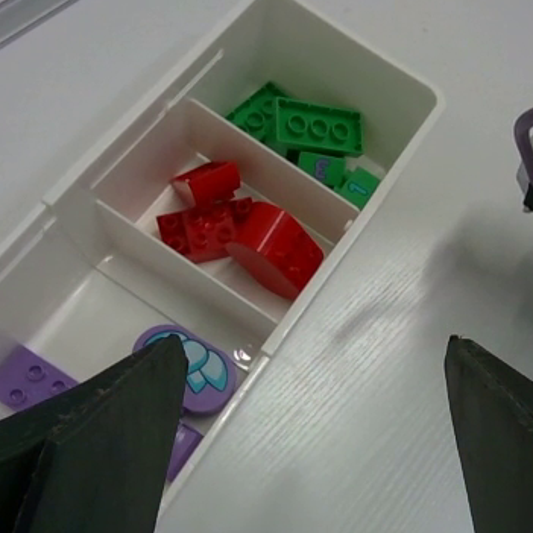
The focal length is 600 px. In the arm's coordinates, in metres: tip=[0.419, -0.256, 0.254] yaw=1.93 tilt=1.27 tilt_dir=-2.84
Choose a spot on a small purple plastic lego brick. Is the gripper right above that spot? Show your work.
Small purple plastic lego brick: at (25, 380)
Where the gripper would land: (271, 455)
Offset right in the image ≈ -0.143 m
Offset up in the image ≈ 0.038 m
Image right, in the arm's axes = (cos(yaw), sin(yaw)) = (cos(1.93), sin(1.93)) = (-0.352, 0.936)
Image up, in the arm's axes = (-sin(yaw), cos(yaw)) = (-0.936, -0.352)
Move = offset right * image right + offset up * image up = -0.143 * (-0.352, 0.936) + 0.038 * (-0.936, -0.352) = (0.015, -0.147) m
Target = tip + move = (0.419, -0.256) + (0.015, -0.147) = (0.434, -0.403) m
Length of the move = sqrt(0.015^2 + (-0.147)^2) = 0.148 m
Lined up (within 0.02 m)? 0.148 >= 0.02, so no
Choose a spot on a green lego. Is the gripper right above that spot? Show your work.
Green lego: at (312, 126)
Where the gripper would land: (271, 455)
Offset right in the image ≈ 0.019 m
Offset up in the image ≈ 0.207 m
Image right, in the arm's axes = (cos(yaw), sin(yaw)) = (cos(1.93), sin(1.93)) = (-0.352, 0.936)
Image up, in the arm's axes = (-sin(yaw), cos(yaw)) = (-0.936, -0.352)
Move = offset right * image right + offset up * image up = 0.019 * (-0.352, 0.936) + 0.207 * (-0.936, -0.352) = (-0.200, -0.055) m
Target = tip + move = (0.419, -0.256) + (-0.200, -0.055) = (0.219, -0.311) m
Length of the move = sqrt((-0.200)^2 + (-0.055)^2) = 0.207 m
Lined up (within 0.02 m)? 0.207 >= 0.02, so no
